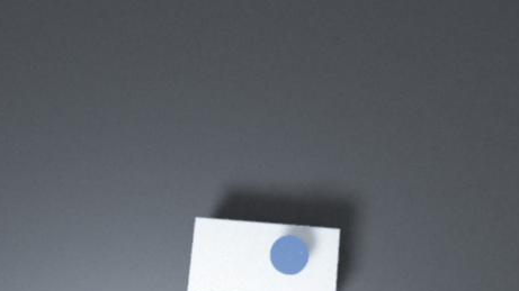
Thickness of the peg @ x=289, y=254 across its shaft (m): 0.020 m
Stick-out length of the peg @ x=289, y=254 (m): 0.018 m
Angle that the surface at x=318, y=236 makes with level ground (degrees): 0 deg
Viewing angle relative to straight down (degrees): 11 deg
